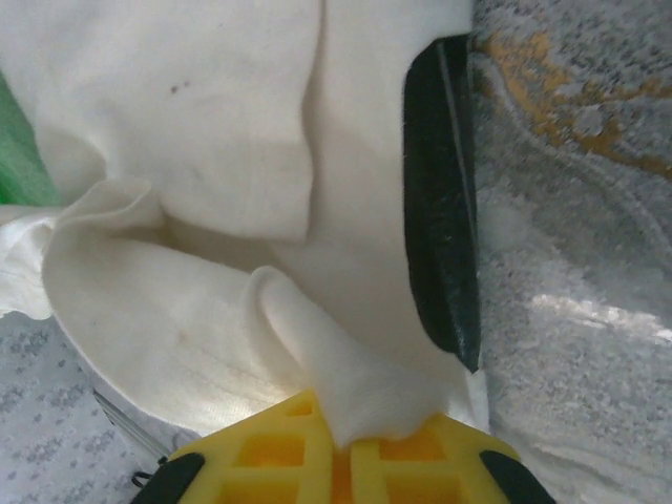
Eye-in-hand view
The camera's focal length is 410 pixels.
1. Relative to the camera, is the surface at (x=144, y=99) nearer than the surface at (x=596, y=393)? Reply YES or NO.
NO
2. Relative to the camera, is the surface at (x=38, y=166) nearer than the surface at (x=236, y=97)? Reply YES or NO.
NO
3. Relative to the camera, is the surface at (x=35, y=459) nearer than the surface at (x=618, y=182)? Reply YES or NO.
NO
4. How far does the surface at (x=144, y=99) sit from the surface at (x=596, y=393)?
15.4 cm
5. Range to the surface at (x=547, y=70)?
7.5 cm
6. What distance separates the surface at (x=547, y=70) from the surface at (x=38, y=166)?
31.4 cm
